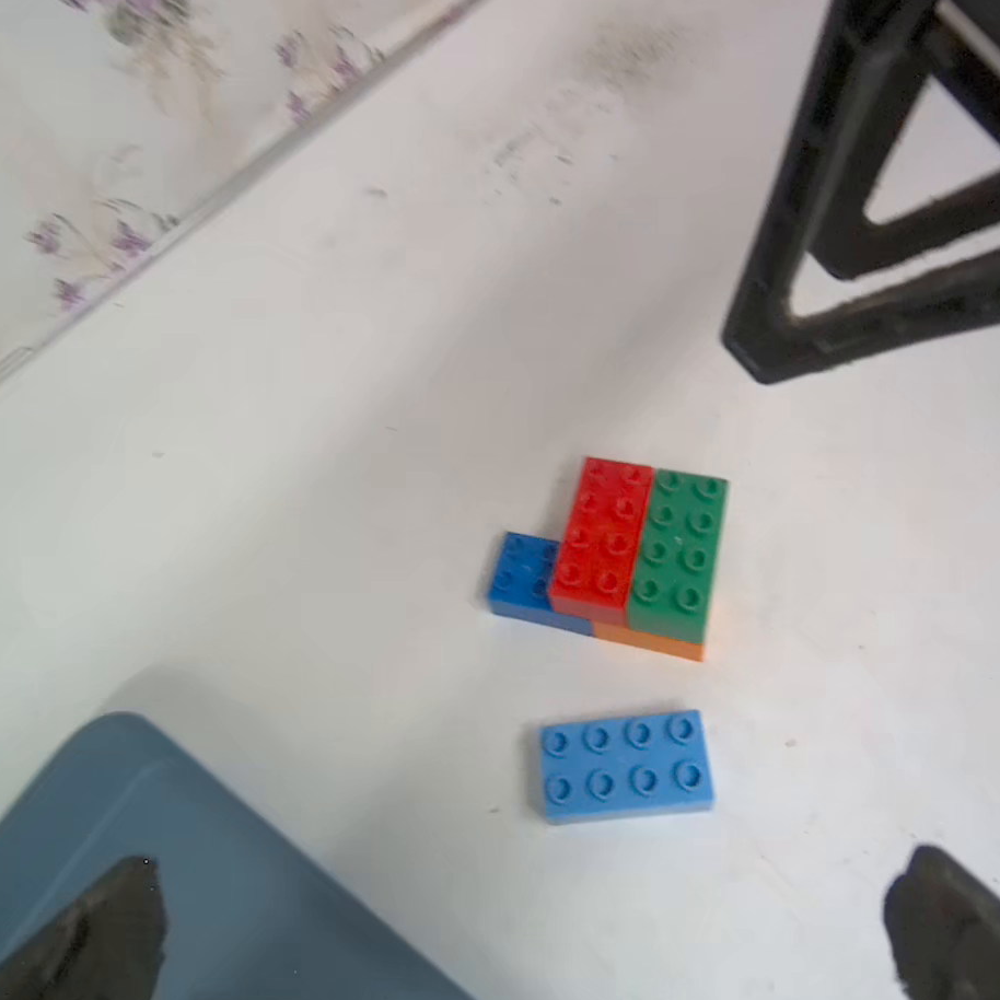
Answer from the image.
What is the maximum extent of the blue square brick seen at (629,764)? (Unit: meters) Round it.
approx. 0.06 m
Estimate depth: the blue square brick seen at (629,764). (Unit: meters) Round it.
approx. 0.28 m
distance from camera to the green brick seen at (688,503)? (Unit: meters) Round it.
approx. 0.31 m
